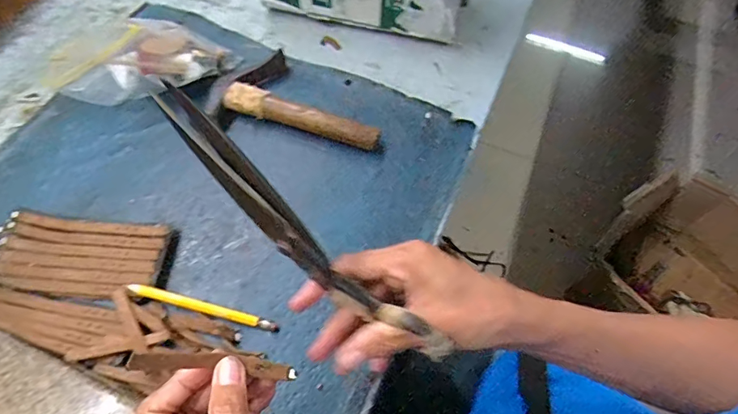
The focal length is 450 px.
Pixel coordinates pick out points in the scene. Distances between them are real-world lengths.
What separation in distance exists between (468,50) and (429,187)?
18.1 centimetres

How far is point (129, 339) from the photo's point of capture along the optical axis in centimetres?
34.1

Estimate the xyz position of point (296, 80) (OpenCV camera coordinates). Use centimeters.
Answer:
(-7.6, -13.3, 47.5)

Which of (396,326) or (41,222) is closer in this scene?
(396,326)

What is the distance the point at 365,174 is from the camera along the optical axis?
0.43 meters

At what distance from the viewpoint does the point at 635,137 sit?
1.24 m

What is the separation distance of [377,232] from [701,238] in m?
1.05

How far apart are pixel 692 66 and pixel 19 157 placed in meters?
1.22

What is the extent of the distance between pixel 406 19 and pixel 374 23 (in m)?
0.04

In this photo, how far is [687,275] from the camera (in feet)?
3.83

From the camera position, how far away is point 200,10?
0.52 meters

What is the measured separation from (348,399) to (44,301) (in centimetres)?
25.4

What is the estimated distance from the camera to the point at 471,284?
0.918ft

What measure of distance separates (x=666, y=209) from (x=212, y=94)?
110.7 centimetres

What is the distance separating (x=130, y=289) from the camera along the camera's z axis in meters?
0.35

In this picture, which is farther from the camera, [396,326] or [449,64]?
[449,64]

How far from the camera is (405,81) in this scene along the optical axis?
484mm

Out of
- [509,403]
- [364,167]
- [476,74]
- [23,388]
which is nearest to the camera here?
[23,388]

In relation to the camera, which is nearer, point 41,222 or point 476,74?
point 41,222

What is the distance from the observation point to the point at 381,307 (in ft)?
0.91

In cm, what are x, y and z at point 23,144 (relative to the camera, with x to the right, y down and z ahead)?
(-33.1, -6.0, 43.1)

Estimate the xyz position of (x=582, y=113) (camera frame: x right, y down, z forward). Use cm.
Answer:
(66.6, -29.2, 140.9)

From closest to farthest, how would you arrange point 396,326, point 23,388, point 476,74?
point 396,326
point 23,388
point 476,74
